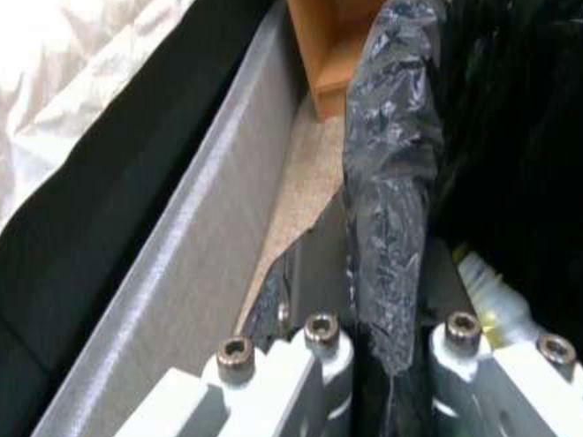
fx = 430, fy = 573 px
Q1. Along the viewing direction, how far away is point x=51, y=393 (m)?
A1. Approximately 0.45m.

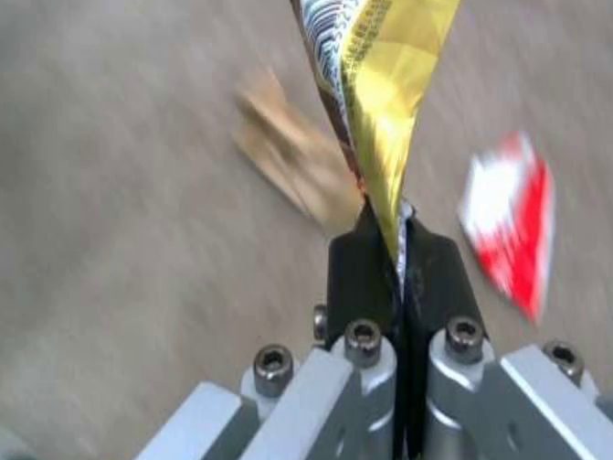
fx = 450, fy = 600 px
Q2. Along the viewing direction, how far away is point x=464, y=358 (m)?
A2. Approximately 0.09m.

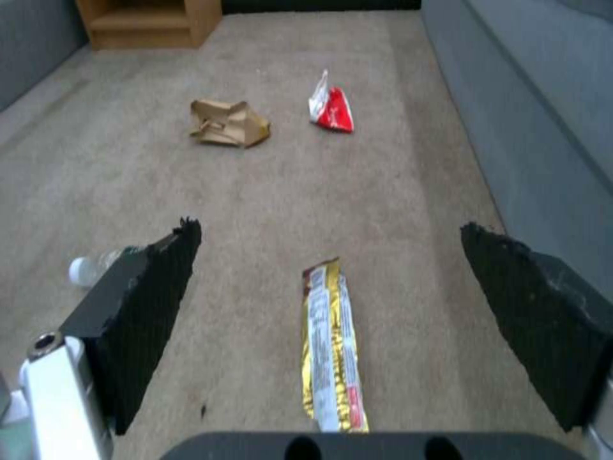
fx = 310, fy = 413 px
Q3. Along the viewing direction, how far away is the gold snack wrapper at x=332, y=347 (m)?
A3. Approximately 0.38m.

